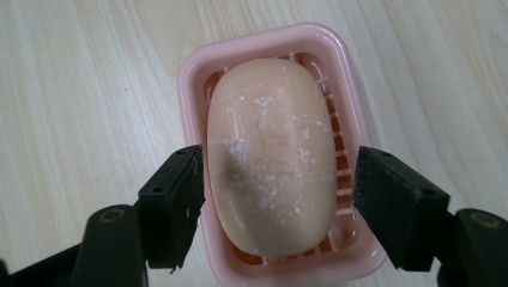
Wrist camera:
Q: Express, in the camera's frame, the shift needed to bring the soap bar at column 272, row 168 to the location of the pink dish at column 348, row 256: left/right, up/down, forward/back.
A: Right: 3.6 cm, down: 4.3 cm, forward: 1.0 cm
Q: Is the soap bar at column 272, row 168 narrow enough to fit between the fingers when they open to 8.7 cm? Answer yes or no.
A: Yes
